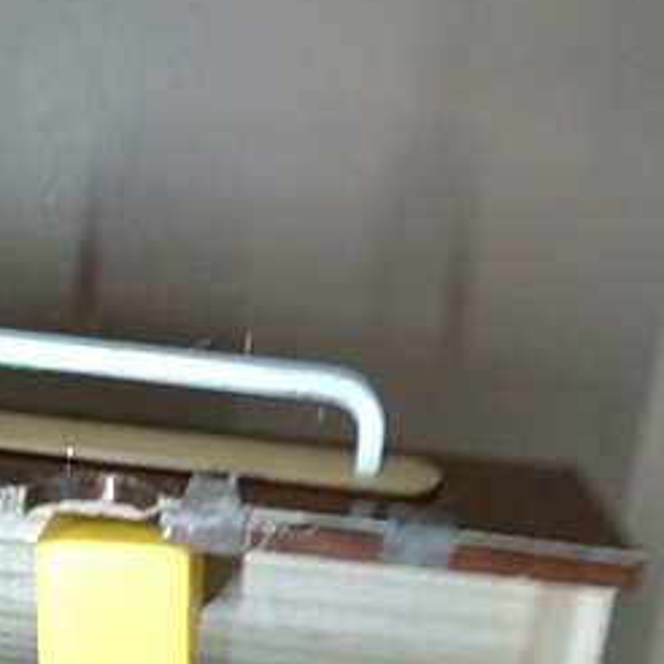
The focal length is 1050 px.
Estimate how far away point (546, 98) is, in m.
0.449
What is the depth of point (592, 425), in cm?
48.9
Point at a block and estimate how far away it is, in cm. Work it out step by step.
Position in the image: (117, 600)
Opposite edges: (35, 595), (202, 609)
Span in the image = sqrt((202 - 35)^2 + (609 - 595)^2) = 168 px
True span ≈ 5.4 cm
Distance = focal length * true span / span in the image = 1050 * 5.4 / 168 = 33.8 cm
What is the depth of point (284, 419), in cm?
49.6
